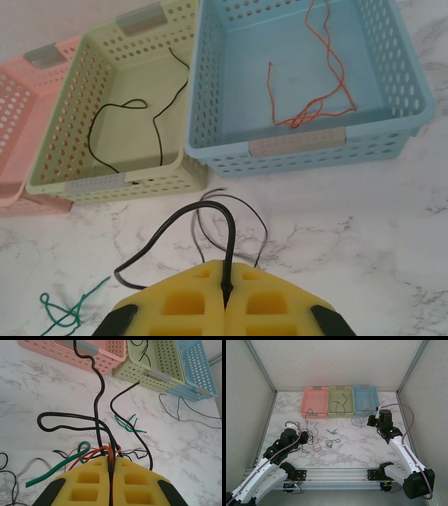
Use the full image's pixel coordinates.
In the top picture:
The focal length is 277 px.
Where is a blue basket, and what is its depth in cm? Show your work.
Pixel: (294, 145)
Edge pixels: (191, 88), (428, 88)
Size in pixels = 428 − 191 = 237 px
Real size ≈ 21.6 cm
Distance = focal length × real size ÷ size in pixels = 277 × 21.6 ÷ 237 = 25.2 cm
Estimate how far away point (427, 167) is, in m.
0.266
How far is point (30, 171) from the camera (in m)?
0.334
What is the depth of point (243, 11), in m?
0.415
